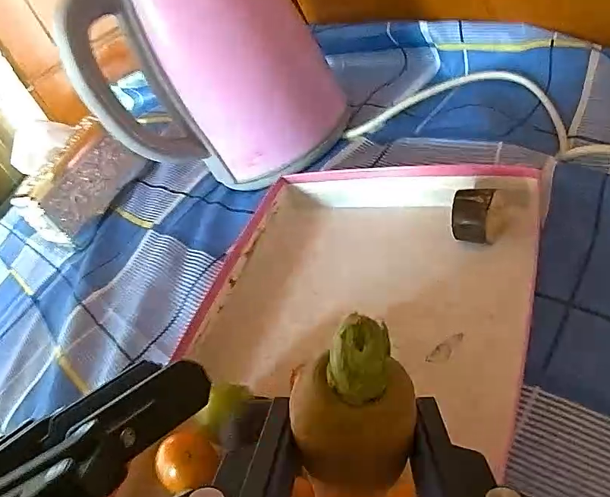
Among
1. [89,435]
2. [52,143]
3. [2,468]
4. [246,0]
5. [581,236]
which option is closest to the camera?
[89,435]

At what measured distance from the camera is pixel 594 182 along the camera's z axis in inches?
9.65

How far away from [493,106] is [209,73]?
228 millimetres

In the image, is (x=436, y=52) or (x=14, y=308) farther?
(x=14, y=308)

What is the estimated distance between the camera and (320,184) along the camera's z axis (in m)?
0.335

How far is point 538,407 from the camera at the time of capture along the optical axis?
0.616ft

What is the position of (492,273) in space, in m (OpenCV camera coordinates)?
(0.104, 0.013, 0.245)

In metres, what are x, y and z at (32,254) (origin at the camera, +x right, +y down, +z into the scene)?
(-0.410, 0.001, 0.615)

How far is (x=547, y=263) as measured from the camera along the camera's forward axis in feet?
0.779

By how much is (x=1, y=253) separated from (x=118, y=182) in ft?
1.169

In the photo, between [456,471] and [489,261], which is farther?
[489,261]

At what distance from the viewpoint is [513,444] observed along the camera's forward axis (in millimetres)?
181

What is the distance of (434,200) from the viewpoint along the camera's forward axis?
0.959 ft

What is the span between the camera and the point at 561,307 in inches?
8.55

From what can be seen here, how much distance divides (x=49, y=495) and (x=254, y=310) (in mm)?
214

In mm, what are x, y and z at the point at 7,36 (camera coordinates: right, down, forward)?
(-879, -628, 1056)

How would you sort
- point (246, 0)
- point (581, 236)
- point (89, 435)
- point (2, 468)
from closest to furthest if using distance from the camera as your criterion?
point (89, 435)
point (2, 468)
point (581, 236)
point (246, 0)

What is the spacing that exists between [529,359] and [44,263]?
0.593 metres

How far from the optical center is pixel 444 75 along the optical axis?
414 mm

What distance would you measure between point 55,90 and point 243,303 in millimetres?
1190

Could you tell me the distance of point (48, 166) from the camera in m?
0.504

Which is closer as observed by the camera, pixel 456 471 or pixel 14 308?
pixel 456 471

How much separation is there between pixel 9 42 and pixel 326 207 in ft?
4.296
